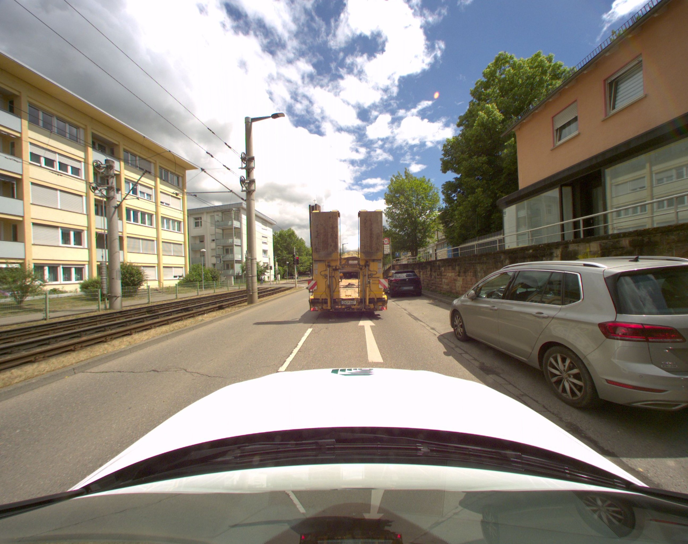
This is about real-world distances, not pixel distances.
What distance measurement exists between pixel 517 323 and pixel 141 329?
10033 mm

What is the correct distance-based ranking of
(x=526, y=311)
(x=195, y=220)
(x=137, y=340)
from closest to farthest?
(x=526, y=311), (x=137, y=340), (x=195, y=220)

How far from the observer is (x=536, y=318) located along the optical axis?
320 cm

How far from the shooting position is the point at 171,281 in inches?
1105

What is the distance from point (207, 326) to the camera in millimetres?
7540

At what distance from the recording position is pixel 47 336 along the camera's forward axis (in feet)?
26.2

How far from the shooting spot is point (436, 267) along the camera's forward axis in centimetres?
1451

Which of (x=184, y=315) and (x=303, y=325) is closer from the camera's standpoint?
(x=303, y=325)

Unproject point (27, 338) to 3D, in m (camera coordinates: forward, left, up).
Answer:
(7.68, 9.58, -1.99)

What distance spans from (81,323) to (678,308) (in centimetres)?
1615

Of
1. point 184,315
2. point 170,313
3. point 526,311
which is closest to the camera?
point 526,311

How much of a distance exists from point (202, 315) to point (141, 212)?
21.5 meters

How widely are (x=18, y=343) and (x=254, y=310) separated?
6411 mm

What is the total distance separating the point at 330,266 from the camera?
832cm

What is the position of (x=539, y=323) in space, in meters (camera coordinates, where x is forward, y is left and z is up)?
(3.19, -2.36, -0.65)

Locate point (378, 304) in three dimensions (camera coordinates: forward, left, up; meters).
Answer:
(8.52, -0.99, -1.12)

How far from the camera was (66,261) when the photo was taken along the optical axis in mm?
18637

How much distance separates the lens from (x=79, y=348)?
6.15 meters

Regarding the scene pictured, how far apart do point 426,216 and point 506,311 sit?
25.2 m

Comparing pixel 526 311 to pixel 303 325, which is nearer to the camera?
pixel 526 311

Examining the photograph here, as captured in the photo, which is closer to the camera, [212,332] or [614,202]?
[212,332]

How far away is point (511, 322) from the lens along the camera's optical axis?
366cm

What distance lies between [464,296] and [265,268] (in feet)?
143
